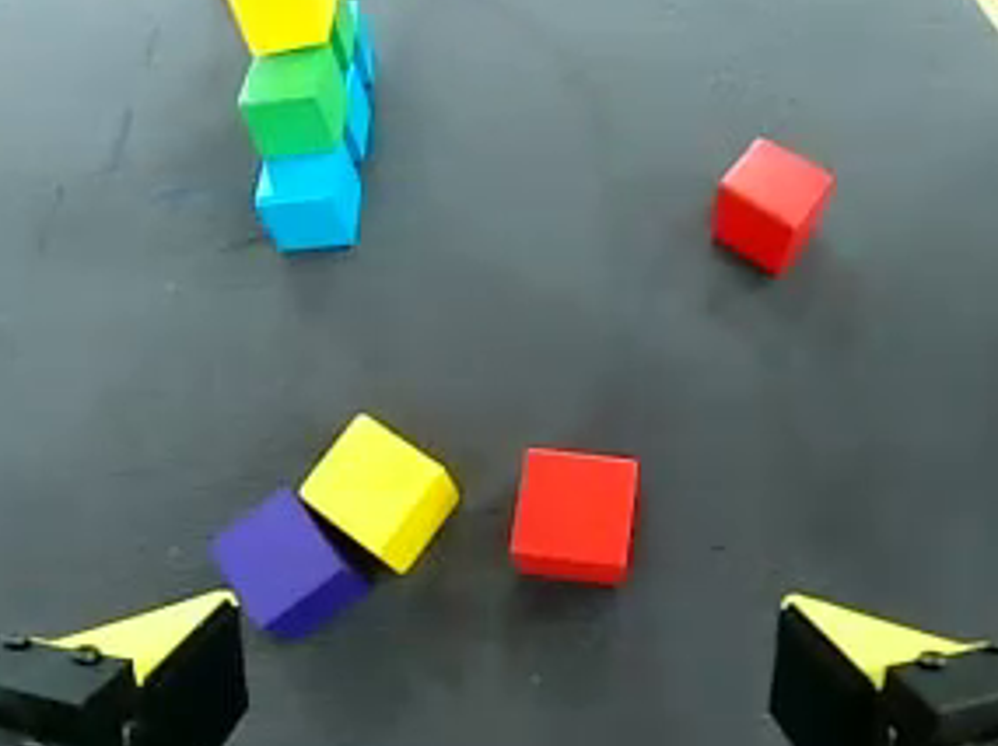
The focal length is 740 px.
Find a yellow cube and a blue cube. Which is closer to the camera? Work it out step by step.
Yellow cube: at (383, 495), depth: about 19.4 cm
Blue cube: at (306, 197), depth: about 25.1 cm
Compare the depths: 19.4 < 25.1
Closer to the camera: yellow cube
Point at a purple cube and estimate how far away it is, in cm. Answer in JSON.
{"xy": [274, 551], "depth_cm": 18.9}
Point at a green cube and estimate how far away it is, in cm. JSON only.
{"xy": [299, 92], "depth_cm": 23.5}
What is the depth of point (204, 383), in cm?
25.2
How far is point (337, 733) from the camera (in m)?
0.190
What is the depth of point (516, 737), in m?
0.186
